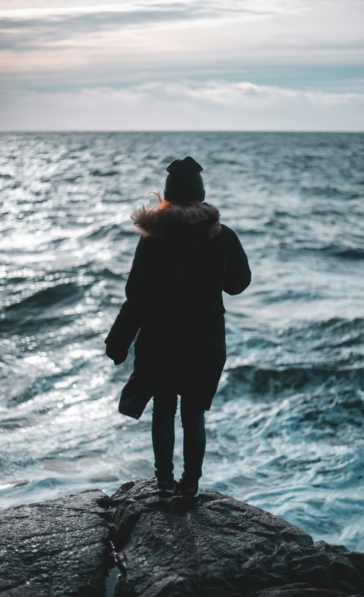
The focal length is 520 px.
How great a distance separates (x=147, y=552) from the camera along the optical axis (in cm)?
241

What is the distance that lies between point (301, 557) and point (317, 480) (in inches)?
92.1

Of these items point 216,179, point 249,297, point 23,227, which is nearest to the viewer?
point 249,297

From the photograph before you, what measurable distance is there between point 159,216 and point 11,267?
9392mm

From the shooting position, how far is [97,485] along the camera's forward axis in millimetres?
4273

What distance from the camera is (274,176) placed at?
30953 millimetres

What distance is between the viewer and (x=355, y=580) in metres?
2.24

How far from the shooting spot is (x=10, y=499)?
12.9 feet

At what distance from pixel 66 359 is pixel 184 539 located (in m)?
4.70

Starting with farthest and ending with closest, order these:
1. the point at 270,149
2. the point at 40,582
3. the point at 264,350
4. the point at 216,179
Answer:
1. the point at 270,149
2. the point at 216,179
3. the point at 264,350
4. the point at 40,582

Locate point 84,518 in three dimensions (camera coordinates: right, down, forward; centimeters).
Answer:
(-51, 116, 274)

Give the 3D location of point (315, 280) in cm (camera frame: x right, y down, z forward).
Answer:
(267, -35, 1034)

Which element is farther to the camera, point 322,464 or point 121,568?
point 322,464

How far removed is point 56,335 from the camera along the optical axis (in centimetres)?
775

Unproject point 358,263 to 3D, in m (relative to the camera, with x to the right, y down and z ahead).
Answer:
(4.02, -0.81, 11.77)

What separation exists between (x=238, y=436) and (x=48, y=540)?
3.02m

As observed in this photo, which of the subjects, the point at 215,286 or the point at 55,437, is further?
the point at 55,437

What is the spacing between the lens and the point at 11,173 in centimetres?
3506

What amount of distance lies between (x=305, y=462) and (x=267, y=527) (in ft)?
7.61

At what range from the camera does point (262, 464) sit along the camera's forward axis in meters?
4.77

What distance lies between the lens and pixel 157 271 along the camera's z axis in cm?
242

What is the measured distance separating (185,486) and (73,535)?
609 millimetres
